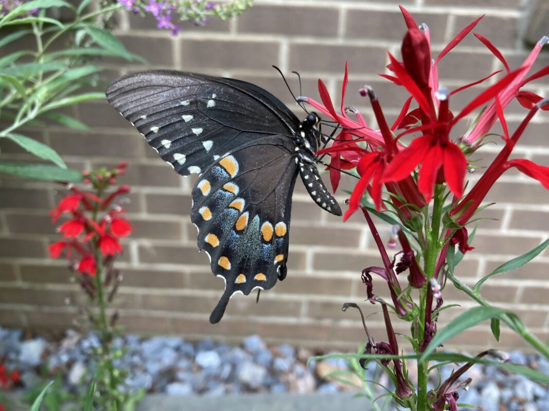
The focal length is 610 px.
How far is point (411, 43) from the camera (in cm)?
18.1
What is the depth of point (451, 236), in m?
0.210
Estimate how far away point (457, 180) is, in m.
0.182
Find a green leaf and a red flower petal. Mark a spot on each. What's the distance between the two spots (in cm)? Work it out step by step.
Green leaf: at (461, 326), depth ≈ 18.0 cm
Red flower petal: at (486, 95), depth ≈ 17.8 cm
Difference across the image ≈ 6.8 cm
Depth difference = 18.0 - 17.8 = 0.2 cm
Distance = sqrt(difference across the image^2 + depth difference^2) = sqrt(6.8^2 + 0.2^2) = 6.8 cm
